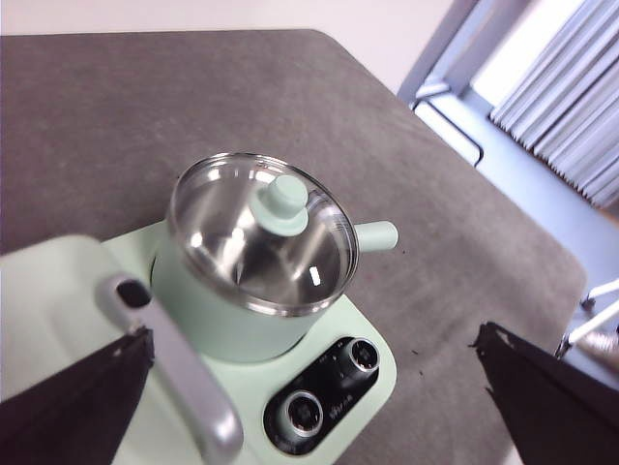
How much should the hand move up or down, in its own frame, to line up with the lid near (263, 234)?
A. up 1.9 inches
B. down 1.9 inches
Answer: B
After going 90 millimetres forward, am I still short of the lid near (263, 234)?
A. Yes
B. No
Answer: A
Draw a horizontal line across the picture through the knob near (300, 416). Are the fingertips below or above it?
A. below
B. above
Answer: B
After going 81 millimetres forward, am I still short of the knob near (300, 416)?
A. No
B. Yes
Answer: B
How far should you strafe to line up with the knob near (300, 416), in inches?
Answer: left 0.5 inches
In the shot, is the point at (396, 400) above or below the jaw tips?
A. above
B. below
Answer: B
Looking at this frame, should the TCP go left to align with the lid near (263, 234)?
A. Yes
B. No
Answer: A
